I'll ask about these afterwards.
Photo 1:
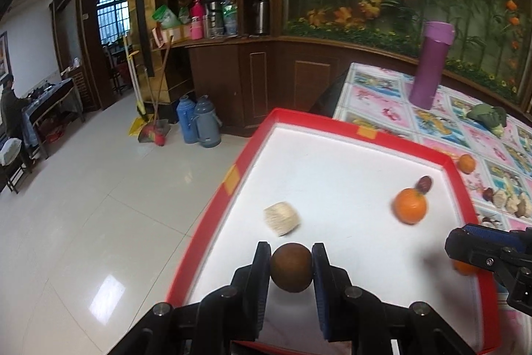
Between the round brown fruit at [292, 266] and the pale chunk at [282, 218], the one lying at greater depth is the pale chunk.
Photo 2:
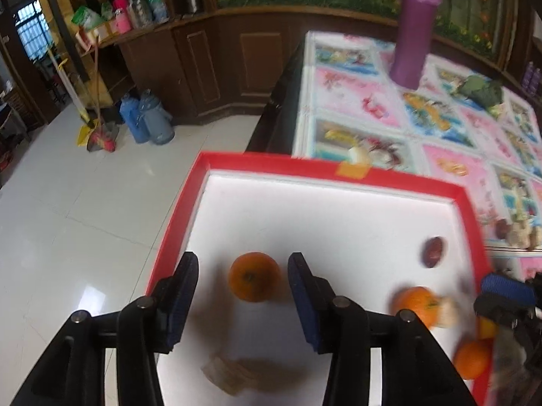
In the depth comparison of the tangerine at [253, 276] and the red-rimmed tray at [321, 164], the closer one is the tangerine.
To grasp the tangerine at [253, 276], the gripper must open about 0.032 m.
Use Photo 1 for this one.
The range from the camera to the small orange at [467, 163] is 0.276 m.
